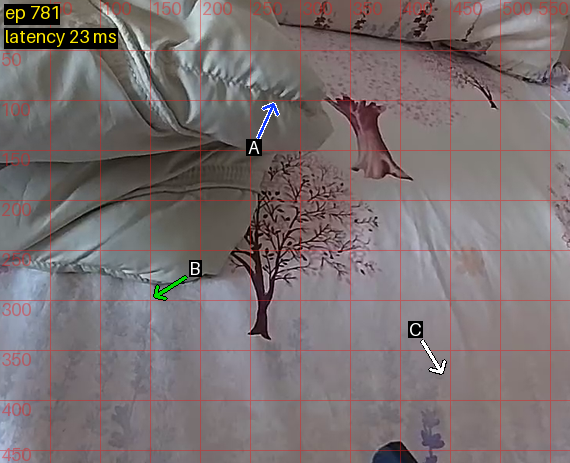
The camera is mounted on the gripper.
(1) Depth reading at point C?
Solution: The camera is 180mm from point C.
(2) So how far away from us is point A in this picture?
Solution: It's 142mm away.
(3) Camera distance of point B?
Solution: Roughly 174mm.
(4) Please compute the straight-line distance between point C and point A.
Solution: Estimated: 119mm.
